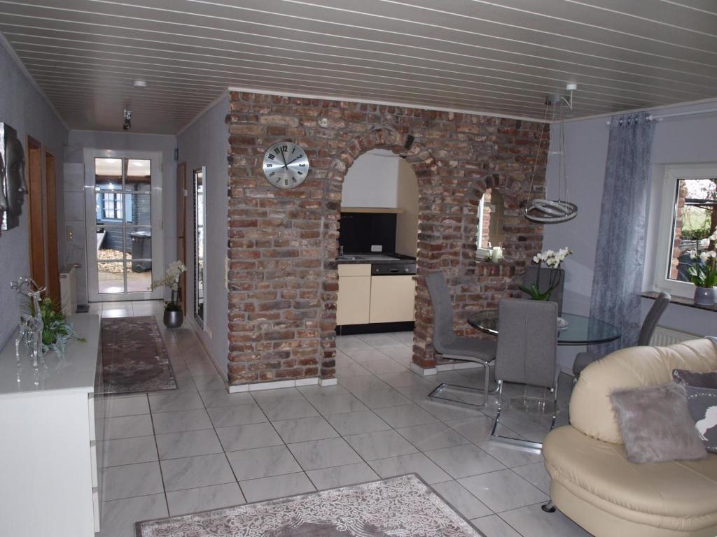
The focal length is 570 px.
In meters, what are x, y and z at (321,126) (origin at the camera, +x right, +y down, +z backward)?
(-0.30, -1.15, -4.59)

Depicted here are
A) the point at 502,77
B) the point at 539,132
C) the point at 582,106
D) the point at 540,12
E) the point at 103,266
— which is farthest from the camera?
the point at 103,266

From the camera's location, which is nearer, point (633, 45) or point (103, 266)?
point (633, 45)

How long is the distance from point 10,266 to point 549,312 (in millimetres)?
3223

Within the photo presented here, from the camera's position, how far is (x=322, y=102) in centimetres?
456

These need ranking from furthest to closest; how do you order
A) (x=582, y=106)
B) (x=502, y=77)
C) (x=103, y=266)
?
(x=103, y=266)
(x=582, y=106)
(x=502, y=77)

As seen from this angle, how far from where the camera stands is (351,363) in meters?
5.59

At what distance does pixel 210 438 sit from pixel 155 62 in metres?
2.42

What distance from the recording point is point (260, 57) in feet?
11.0

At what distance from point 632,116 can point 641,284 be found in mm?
1359

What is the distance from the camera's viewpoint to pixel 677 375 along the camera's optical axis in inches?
119

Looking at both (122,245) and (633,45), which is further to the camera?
(122,245)

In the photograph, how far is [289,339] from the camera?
4.72 m

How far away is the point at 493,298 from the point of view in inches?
216

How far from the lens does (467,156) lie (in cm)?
516

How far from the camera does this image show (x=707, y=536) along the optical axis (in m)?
2.57

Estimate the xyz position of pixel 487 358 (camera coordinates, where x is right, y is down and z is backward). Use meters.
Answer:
(0.98, 0.69, -4.33)

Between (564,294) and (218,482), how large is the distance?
3619 mm

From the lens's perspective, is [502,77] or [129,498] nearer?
[129,498]

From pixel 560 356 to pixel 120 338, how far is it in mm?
4580

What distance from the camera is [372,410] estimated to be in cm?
433

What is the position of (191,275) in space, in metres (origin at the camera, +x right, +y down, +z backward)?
(-2.01, 0.09, -6.83)

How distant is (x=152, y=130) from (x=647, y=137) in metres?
5.89
